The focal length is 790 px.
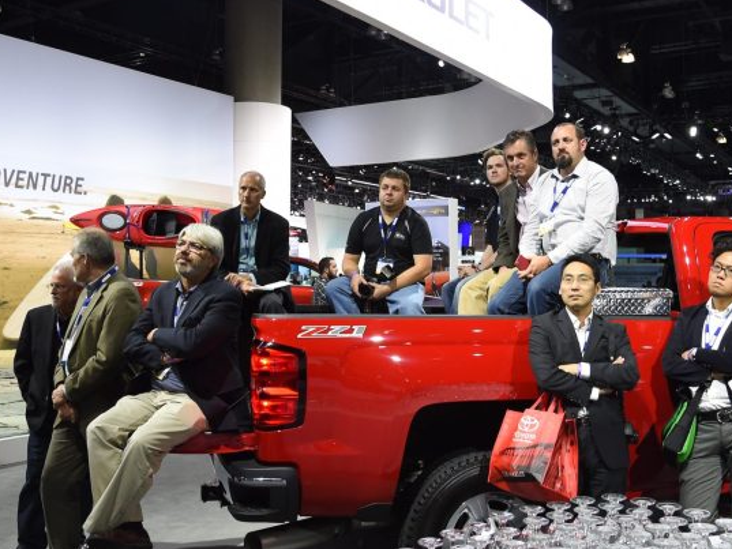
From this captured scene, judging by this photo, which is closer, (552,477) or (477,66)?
(552,477)

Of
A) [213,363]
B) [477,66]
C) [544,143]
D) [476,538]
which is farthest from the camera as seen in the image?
[544,143]

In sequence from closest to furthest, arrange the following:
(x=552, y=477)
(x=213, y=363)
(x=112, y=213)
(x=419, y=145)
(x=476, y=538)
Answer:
(x=476, y=538) < (x=552, y=477) < (x=213, y=363) < (x=112, y=213) < (x=419, y=145)

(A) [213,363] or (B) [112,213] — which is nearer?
(A) [213,363]

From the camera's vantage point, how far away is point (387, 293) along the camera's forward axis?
4.53 meters

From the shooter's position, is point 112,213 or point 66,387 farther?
point 112,213

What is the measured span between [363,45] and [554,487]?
47.7 feet

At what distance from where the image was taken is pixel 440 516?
3.16 meters

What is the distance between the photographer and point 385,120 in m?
13.7

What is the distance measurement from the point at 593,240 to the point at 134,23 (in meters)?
12.2

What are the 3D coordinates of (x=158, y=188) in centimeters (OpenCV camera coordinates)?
(-247, -103, 950)

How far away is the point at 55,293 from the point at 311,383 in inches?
69.0

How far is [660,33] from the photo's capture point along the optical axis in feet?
52.9

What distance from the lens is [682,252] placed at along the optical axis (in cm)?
385

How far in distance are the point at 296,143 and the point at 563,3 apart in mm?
11301

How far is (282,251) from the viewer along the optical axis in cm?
482

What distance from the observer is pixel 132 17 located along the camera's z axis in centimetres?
1381

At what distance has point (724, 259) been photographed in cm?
319

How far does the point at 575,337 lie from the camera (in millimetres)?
3136

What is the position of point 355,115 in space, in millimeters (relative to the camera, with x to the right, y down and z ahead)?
(-191, -2827, 13978)

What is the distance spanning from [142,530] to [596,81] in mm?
13904

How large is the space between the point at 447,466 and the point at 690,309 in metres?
1.20

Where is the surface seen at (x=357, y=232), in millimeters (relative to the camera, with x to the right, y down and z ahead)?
(-48, -256, 4773)
